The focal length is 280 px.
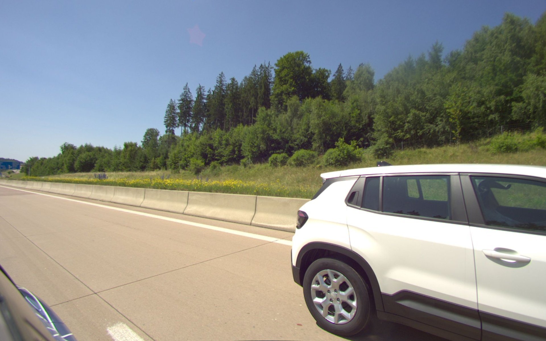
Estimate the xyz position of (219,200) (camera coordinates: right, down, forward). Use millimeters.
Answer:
(-1598, 962, 9193)

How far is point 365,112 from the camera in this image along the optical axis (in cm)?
4527

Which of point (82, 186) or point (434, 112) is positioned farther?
point (434, 112)

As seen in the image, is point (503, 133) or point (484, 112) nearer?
point (503, 133)

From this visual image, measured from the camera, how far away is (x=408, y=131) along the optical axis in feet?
128

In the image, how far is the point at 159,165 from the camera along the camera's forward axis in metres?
77.8

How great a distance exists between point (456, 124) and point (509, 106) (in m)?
7.84

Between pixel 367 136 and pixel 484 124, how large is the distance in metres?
14.8

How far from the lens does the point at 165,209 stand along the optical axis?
11094mm

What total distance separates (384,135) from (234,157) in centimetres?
3012

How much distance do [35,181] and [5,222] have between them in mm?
28411

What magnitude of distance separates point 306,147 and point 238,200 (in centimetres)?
4081

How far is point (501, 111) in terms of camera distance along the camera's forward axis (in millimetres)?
34271

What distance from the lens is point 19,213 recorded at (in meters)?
11.1

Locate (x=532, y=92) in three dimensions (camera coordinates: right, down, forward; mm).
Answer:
(27530, -7808, 29624)

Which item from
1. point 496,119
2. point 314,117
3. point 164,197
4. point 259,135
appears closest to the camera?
point 164,197

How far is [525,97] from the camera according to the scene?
32002mm

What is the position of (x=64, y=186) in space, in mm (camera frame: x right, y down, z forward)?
(-15457, 1232, 21495)

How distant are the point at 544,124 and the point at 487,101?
18.6 ft

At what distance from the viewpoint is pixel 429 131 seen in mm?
34167

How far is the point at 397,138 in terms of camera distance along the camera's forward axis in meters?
37.3

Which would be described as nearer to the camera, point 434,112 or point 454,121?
point 454,121

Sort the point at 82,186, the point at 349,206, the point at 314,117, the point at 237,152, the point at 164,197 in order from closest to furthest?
the point at 349,206
the point at 164,197
the point at 82,186
the point at 314,117
the point at 237,152
